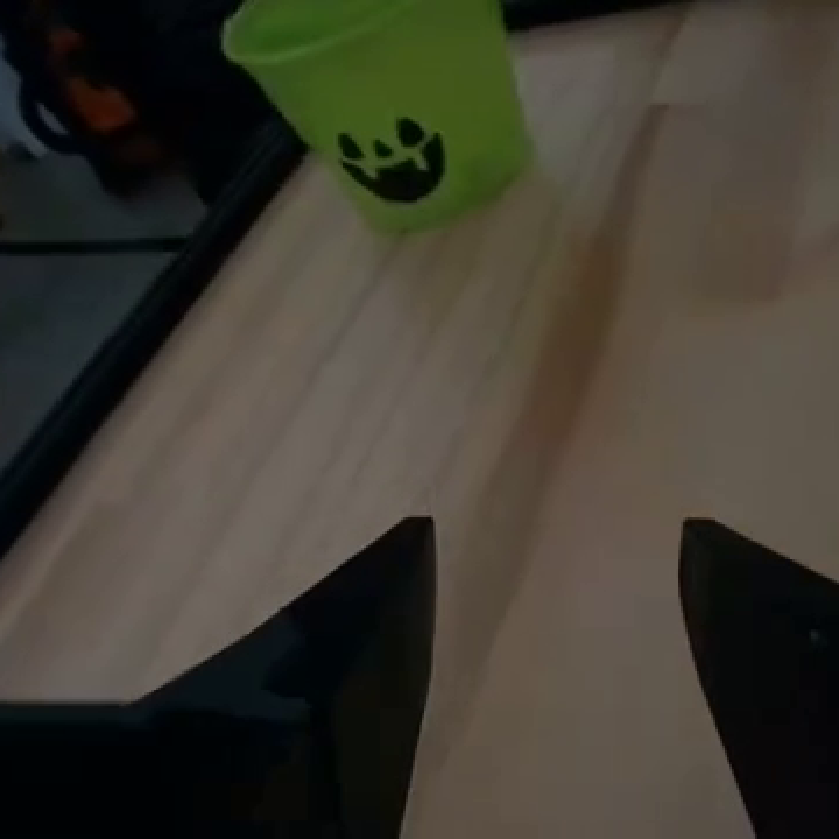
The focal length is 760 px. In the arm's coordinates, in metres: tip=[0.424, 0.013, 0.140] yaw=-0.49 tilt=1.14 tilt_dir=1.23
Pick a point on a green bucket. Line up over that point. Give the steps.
Green bucket: pixel (381, 71)
Spot straight below the gripper: (692, 830)
Offset right in the image ~ -0.074 m
Offset up in the image ~ 0.297 m
Image right, in the arm's axes = (cos(yaw), sin(yaw)) = (cos(-0.49), sin(-0.49)) = (0.882, -0.471)
Image up, in the arm's axes = (-sin(yaw), cos(yaw)) = (0.471, 0.882)
Move = offset right * image right + offset up * image up = -0.074 * (0.882, -0.471) + 0.297 * (0.471, 0.882) = (0.075, 0.297) m
Goal = tip + move = (0.424, 0.013) + (0.075, 0.297) = (0.499, 0.310) m
Length of the move = sqrt(0.075**2 + 0.297**2) = 0.306 m
Lined up to begin with (within 0.02 m)? 0.306 >= 0.02, so no
